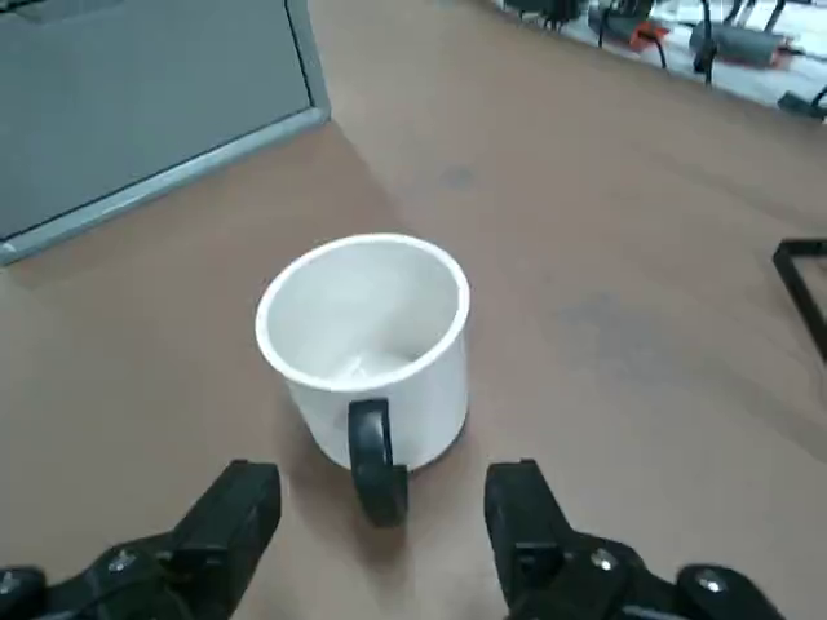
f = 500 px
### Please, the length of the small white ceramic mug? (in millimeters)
118mm

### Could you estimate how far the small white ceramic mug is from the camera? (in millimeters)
283mm

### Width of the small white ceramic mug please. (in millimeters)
83mm

